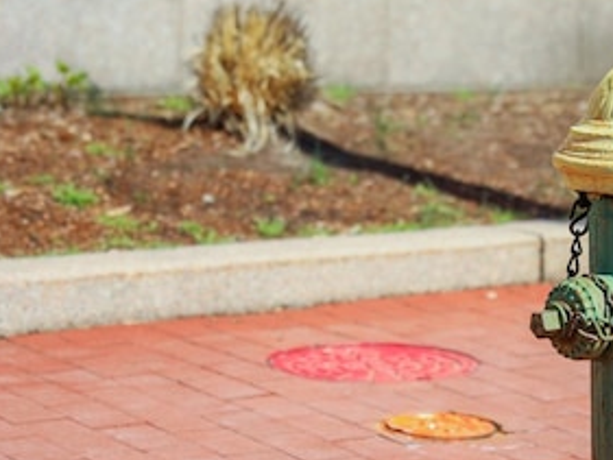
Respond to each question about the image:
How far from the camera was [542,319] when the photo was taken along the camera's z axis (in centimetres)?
523

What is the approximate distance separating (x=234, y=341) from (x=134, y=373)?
2.21 ft

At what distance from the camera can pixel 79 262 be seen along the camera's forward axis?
28.4ft

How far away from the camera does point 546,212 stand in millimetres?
10239

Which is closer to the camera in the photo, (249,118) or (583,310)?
(583,310)

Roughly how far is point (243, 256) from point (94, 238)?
79cm

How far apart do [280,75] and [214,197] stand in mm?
1155

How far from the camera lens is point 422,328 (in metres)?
8.66

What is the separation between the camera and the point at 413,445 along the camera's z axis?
6822 millimetres

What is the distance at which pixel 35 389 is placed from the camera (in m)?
7.58

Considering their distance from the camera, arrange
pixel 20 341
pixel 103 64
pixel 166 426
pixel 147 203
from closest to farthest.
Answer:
pixel 166 426 < pixel 20 341 < pixel 147 203 < pixel 103 64

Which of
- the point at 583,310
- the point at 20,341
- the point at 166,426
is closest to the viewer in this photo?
the point at 583,310

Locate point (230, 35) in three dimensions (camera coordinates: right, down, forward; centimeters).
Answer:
(-40, -102, 1106)

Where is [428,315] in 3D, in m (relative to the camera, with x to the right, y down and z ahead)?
(0.52, 0.36, 8.92)

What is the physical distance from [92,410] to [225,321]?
155 centimetres

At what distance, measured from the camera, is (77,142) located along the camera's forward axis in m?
11.0

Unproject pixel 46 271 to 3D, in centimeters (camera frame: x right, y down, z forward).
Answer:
(-104, 17, 849)

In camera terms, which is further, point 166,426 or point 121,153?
point 121,153

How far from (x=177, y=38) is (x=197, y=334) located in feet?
13.7

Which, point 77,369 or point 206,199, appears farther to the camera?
point 206,199

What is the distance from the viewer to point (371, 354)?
8.15 meters

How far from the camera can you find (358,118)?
12171 millimetres

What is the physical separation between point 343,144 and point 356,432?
4.63m
